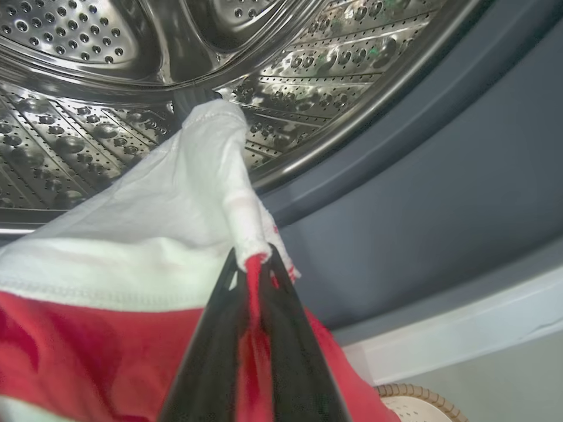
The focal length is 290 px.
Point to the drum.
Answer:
(24,135)

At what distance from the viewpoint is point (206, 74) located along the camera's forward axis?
0.389 m

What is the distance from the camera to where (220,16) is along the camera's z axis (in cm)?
36.6

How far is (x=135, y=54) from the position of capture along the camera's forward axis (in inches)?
14.01

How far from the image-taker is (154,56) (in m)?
0.366

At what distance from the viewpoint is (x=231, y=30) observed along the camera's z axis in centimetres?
37.3
